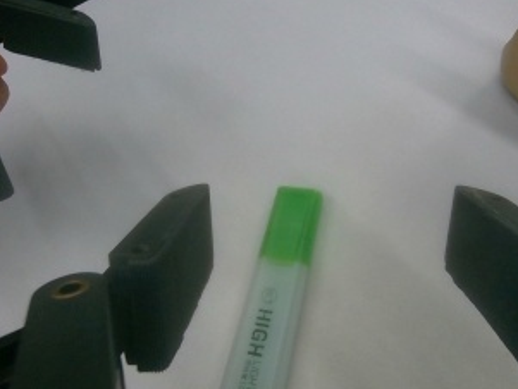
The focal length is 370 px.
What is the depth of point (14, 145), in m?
0.26
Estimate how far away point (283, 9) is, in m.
0.29
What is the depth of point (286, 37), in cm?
27.6
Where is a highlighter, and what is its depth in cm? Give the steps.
Position in the image: (276, 293)
Edges: (251, 284), (303, 297)
Size in the image = sqrt((303 - 251)^2 + (297 - 284)^2) = 54 px
True size: about 2.4 cm
Distance from the camera = focal length * true size / size in the image = 370 * 2.4 / 54 = 16.4 cm
